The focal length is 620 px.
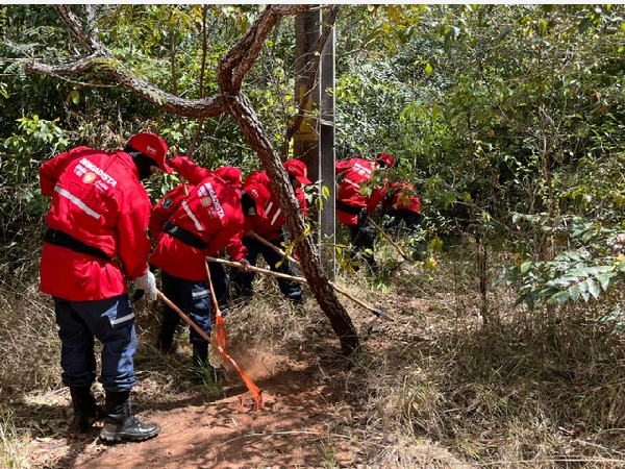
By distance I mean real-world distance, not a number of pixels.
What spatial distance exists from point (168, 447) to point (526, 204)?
10.8 ft

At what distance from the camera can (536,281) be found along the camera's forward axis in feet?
11.8

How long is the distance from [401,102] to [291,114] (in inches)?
132

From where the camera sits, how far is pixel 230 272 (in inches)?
253

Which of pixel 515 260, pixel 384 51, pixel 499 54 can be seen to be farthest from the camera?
pixel 384 51

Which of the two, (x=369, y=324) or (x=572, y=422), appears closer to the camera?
(x=572, y=422)

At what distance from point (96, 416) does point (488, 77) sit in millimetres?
3899

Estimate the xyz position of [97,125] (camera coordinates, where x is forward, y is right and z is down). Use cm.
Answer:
(568, -197, -100)

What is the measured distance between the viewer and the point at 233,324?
5531 millimetres

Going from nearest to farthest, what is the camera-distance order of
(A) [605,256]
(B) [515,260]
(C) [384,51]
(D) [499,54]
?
(A) [605,256] → (B) [515,260] → (D) [499,54] → (C) [384,51]

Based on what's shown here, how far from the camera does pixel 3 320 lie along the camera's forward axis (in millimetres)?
5074

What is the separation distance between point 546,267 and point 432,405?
45.5 inches

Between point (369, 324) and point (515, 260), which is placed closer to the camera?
point (515, 260)

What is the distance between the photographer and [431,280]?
6.16 m

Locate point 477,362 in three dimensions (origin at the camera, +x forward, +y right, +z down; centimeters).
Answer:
(431, 115, 89)

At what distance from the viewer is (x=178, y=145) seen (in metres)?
5.97

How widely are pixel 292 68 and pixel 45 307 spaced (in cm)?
411

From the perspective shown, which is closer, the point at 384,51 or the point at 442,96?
the point at 442,96

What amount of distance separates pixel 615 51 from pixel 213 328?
12.8 feet

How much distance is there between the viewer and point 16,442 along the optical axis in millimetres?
3748

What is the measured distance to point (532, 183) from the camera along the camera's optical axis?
484 cm

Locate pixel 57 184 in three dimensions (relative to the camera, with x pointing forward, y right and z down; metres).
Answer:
(3.74, -1.54, -0.30)

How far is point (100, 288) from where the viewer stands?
3.72m
